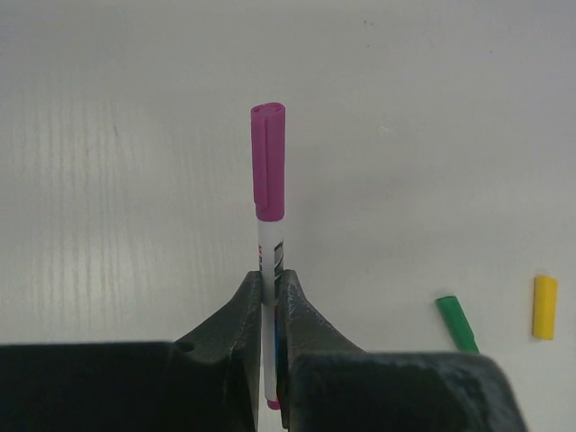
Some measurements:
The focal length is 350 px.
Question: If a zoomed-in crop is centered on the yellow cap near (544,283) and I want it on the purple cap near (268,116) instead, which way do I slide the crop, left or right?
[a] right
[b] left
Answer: b

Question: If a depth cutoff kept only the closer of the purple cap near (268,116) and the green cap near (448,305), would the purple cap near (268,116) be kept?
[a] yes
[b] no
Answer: a

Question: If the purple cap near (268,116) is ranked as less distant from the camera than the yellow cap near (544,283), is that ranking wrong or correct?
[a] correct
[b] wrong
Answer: a

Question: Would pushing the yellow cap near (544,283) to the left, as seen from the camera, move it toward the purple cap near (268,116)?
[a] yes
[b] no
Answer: a

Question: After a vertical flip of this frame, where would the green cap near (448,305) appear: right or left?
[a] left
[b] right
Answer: b

